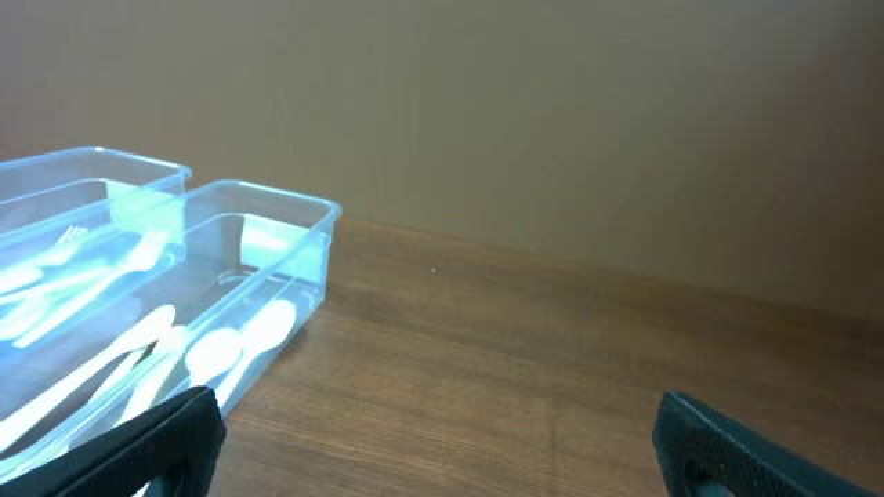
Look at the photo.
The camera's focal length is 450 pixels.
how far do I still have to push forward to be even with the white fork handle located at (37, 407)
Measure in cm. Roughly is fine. About 14 cm.
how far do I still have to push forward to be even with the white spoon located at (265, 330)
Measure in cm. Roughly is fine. About 24 cm.
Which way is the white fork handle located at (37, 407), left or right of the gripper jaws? Left.
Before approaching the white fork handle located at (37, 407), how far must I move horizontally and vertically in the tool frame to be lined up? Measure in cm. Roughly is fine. Left: 25 cm; down: 14 cm.
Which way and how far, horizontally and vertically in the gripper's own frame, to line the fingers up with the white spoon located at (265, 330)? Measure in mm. Left: 146 mm; down: 148 mm.
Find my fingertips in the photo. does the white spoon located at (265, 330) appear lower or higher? Higher.
